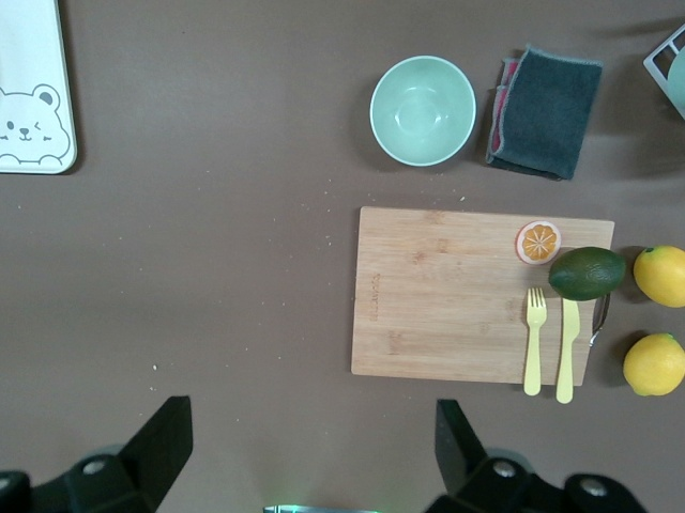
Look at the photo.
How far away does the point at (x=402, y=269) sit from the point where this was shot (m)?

0.551m or so.

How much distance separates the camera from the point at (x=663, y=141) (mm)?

The point at (x=663, y=141) sits about 517mm away.

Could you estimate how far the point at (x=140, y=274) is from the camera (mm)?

Its depth is about 579mm.

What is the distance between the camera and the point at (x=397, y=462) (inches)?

That's 24.9in.

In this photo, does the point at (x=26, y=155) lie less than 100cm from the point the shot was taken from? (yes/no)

yes

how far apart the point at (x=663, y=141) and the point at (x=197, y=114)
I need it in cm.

Straight line: 59.1cm.

